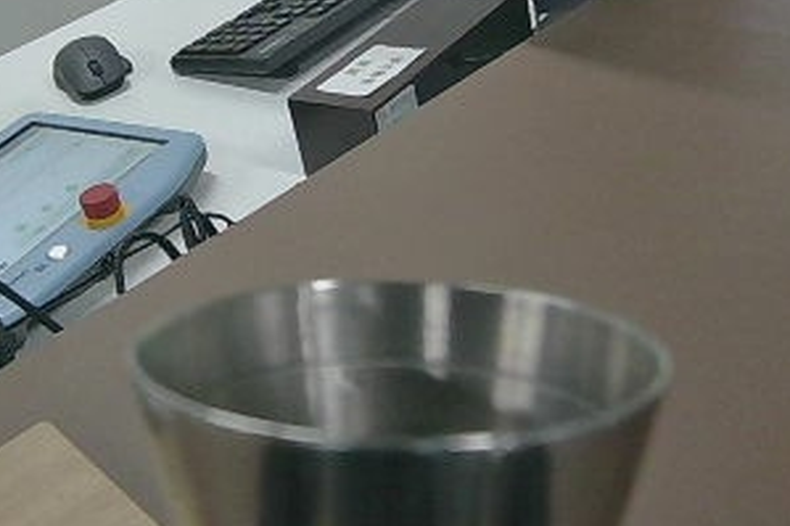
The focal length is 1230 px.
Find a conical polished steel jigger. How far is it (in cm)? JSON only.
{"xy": [397, 503], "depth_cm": 9.5}
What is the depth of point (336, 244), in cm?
65.2
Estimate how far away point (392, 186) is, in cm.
69.3
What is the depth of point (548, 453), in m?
0.10
